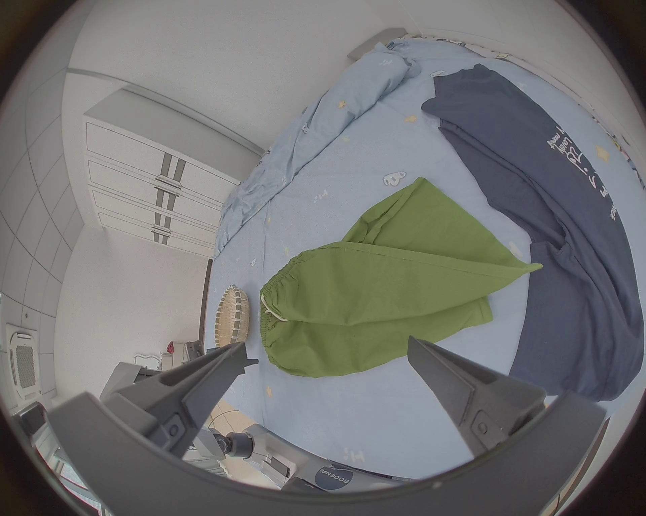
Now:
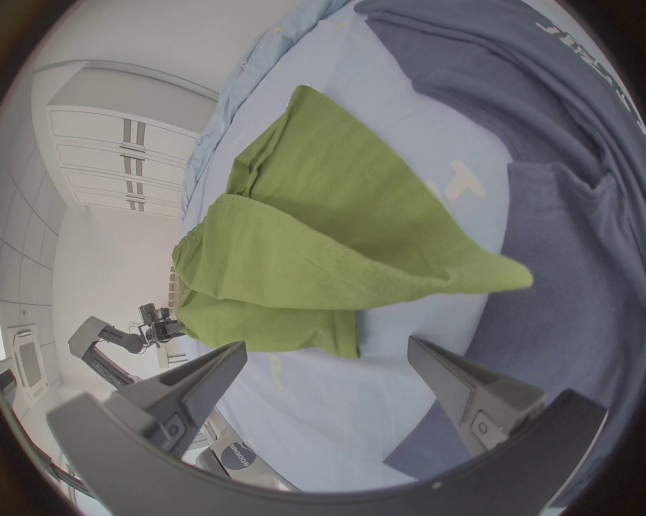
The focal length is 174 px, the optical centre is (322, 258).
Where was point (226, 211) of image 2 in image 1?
[356, 256]
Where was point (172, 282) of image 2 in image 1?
[241, 319]
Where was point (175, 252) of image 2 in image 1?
[272, 290]
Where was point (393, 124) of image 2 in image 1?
[482, 213]
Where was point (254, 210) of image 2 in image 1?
[401, 257]
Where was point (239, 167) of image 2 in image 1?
[362, 222]
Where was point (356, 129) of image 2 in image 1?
[464, 214]
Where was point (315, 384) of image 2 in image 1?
hidden
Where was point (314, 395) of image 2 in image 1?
hidden
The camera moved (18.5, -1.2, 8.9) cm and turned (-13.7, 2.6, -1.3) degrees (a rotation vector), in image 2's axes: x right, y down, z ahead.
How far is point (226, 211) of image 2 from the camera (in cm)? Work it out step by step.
Same point in image 1: (356, 256)
Lens distortion: too large to triangulate
Depth by eye ≈ 22.2 cm
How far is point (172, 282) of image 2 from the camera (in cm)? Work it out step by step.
Same point in image 1: (241, 319)
Lens distortion: too large to triangulate
Depth by eye ≈ 43.5 cm
